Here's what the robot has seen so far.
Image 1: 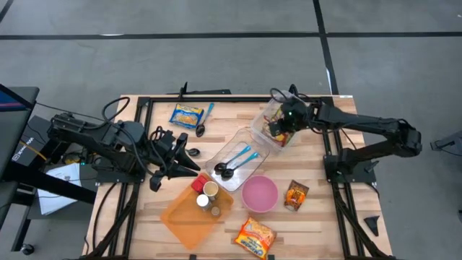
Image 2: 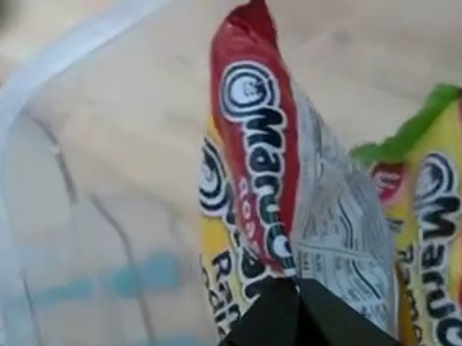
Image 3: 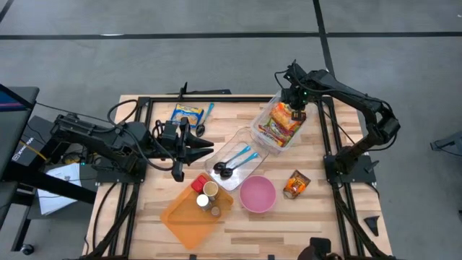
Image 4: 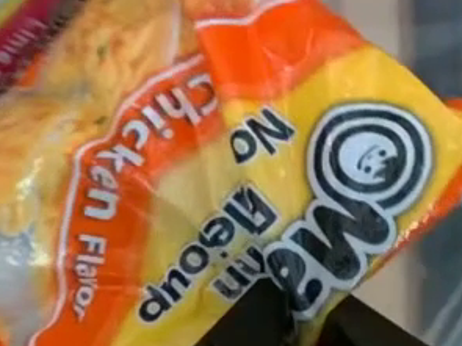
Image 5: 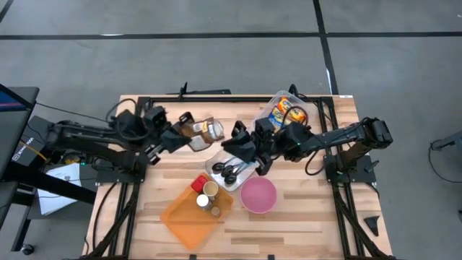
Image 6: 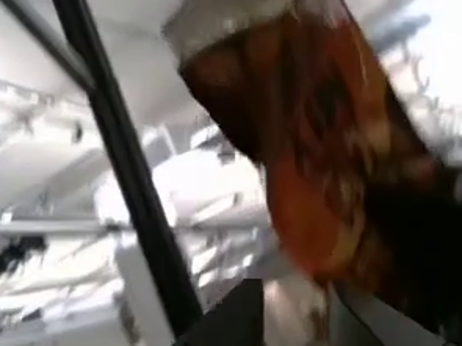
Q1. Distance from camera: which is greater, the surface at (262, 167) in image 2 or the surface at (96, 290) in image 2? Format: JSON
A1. {"value": "surface at (96, 290) in image 2"}

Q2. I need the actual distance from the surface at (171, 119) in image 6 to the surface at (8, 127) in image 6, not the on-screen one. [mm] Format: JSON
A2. {"value_mm": 1159}

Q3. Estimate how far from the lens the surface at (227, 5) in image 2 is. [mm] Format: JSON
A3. {"value_mm": 310}

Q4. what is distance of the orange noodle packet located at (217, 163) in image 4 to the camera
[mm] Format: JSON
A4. {"value_mm": 106}

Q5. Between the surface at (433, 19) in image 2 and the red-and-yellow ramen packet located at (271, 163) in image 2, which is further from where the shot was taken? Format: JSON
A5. {"value": "surface at (433, 19) in image 2"}

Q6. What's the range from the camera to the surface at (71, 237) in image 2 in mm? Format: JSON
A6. {"value_mm": 312}

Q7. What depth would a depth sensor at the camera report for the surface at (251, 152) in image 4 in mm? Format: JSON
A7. {"value_mm": 99}

